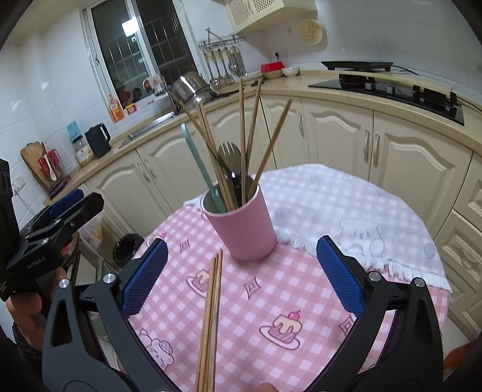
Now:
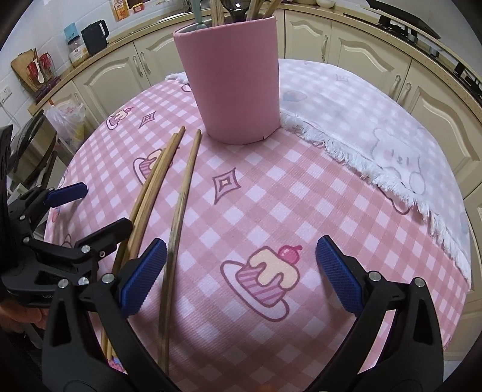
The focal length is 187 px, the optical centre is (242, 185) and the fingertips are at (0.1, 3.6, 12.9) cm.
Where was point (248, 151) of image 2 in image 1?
[260, 265]
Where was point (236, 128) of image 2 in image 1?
[251, 254]
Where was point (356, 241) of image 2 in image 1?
[331, 300]
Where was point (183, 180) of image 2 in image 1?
[226, 289]
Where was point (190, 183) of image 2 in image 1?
[231, 290]
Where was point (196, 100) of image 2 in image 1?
[223, 242]
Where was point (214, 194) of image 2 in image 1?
[247, 294]
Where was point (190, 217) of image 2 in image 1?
[236, 308]
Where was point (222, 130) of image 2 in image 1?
[242, 256]
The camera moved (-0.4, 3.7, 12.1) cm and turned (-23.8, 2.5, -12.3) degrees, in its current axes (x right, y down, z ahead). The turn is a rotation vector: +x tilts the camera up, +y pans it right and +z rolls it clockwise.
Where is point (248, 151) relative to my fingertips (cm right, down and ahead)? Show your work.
In image 1: (260, 265)
Lens distortion: too large to triangulate
Depth ≈ 16.8 cm
Right of the camera = (x - centre x) × depth / focal length = (248 - 242) × 16.8 / 187 = 0.5 cm
Down from the camera = (y - centre y) × depth / focal length = (151 - 185) × 16.8 / 187 = -3.1 cm
Offset = (right, down, depth) - fingertips = (0.5, -3.1, 16.8) - (0.1, 3.6, 12.9) = (0.4, -6.7, 3.9) cm
Is that point where the fingertips would close? no
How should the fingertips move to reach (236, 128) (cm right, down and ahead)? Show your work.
In image 1: (251, 254)
Lens distortion: too large to triangulate
Depth ≈ 15.7 cm
Right of the camera ≈ -0.6 cm
Down from the camera ≈ -5.0 cm
Offset = (right, down, depth) - fingertips = (-0.6, -5.0, 15.7) - (0.1, 3.6, 12.9) = (-0.7, -8.6, 2.8) cm
Is that point where the fingertips would close? no
